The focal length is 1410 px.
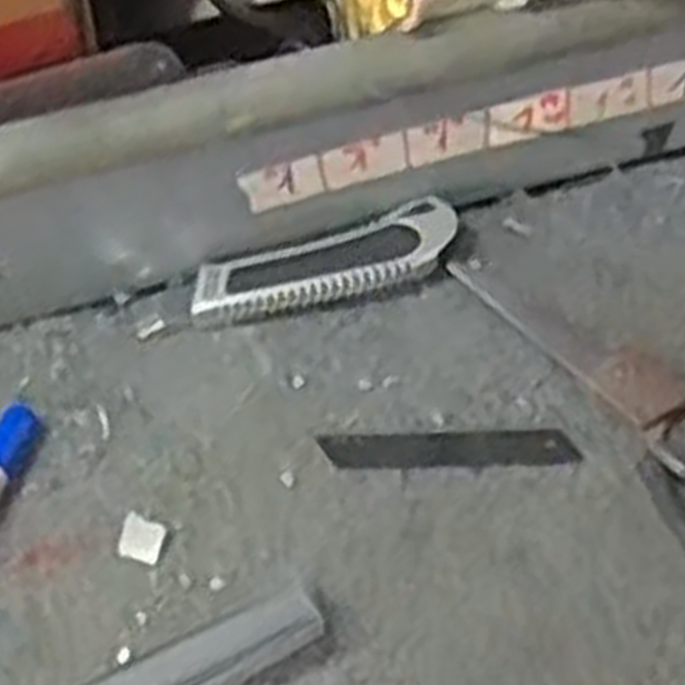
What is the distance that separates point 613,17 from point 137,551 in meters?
0.30

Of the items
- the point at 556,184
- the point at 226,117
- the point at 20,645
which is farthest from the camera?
the point at 556,184

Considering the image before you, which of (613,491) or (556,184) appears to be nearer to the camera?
(613,491)

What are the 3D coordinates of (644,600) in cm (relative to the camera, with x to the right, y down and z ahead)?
(11.3, 9.7, 52.9)

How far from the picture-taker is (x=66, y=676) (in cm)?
50.9

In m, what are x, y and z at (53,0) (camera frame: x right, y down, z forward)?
(-0.126, -0.149, 0.613)

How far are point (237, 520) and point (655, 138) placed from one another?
0.890 ft

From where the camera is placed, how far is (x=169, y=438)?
1.872 ft

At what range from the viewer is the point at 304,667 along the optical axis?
0.51 meters

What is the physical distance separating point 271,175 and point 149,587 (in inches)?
7.20

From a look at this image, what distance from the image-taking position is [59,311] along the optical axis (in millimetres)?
609

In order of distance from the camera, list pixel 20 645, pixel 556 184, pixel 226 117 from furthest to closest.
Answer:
1. pixel 556 184
2. pixel 226 117
3. pixel 20 645

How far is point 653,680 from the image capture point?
511 mm

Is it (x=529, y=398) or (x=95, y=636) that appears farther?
(x=529, y=398)

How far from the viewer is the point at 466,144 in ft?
2.01

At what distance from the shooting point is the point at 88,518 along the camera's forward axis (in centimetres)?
55.1

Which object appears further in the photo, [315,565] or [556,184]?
[556,184]

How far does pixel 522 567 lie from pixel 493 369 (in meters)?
0.09

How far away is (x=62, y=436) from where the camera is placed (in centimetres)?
57.3

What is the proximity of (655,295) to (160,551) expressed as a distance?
0.788 feet

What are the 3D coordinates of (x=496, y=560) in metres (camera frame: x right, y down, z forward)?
(0.059, 0.084, 0.541)

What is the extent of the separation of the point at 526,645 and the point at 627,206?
22.5 centimetres

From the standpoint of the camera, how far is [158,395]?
583mm
